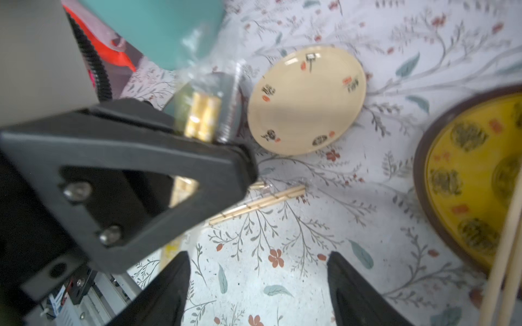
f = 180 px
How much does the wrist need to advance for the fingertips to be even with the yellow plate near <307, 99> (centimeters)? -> About 19.5cm.
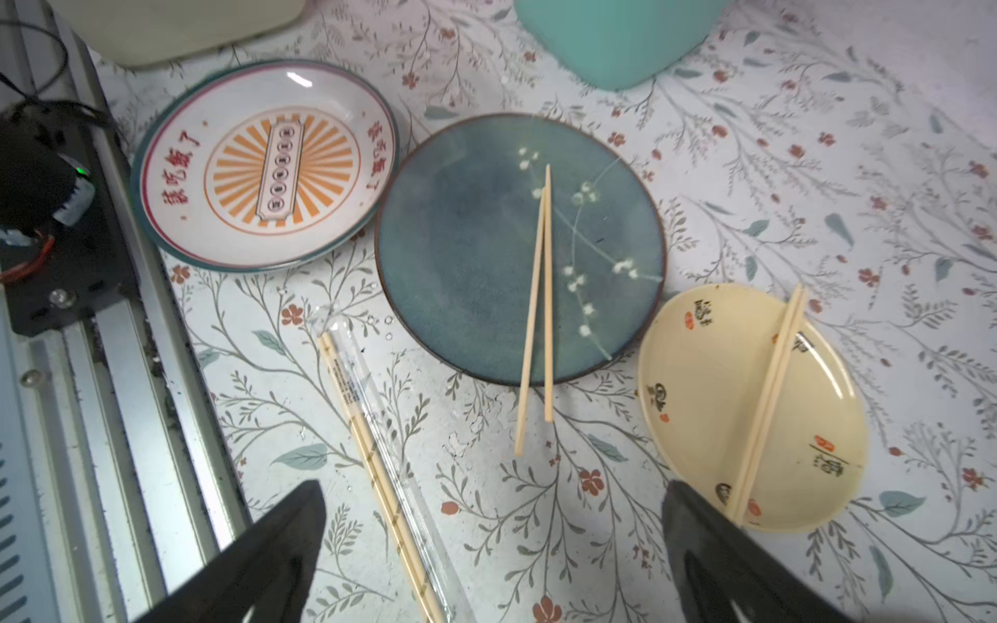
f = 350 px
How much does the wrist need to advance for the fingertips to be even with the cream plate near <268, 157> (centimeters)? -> About 25.4cm.
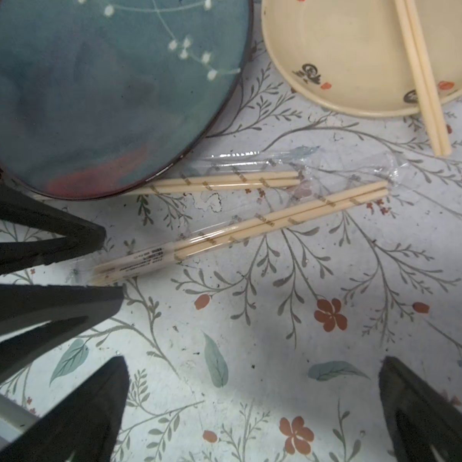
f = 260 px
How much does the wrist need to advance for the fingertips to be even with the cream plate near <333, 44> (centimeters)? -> About 14.6cm.
